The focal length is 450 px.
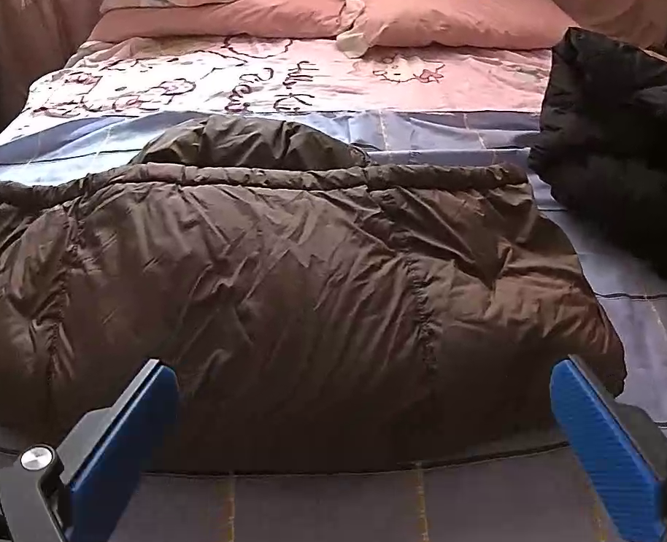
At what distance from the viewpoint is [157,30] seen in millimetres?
969

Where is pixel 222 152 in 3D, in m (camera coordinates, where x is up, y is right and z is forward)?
(0.114, -0.110, 0.424)

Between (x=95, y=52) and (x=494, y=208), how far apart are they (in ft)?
3.448

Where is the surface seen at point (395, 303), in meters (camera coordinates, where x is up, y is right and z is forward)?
(-0.024, 0.045, 0.331)

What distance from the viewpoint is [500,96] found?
2.645 feet

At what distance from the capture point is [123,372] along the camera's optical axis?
30.2 centimetres

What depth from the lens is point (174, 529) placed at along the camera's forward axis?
1.042 ft

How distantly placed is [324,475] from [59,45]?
1.626 metres

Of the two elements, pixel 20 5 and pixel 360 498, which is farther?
pixel 20 5

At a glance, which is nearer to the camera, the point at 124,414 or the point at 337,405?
the point at 124,414

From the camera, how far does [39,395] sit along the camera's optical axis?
11.79 inches

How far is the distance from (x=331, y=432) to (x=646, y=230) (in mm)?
462

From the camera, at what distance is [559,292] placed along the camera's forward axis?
0.337 metres

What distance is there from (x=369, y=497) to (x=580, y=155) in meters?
0.480

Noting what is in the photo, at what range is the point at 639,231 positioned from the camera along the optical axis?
0.487 meters

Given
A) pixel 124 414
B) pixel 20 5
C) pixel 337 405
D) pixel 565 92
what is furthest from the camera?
pixel 20 5

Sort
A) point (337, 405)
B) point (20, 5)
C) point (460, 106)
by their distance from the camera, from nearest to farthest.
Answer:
point (337, 405), point (460, 106), point (20, 5)

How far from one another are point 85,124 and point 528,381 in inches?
30.66

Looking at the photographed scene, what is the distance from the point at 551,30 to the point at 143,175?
3.693 feet

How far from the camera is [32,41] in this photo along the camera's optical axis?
118.4cm

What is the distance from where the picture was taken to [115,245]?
0.341 metres

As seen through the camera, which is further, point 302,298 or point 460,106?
point 460,106

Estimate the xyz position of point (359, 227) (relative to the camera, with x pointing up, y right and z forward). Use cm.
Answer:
(3.5, 2.1, 36.3)
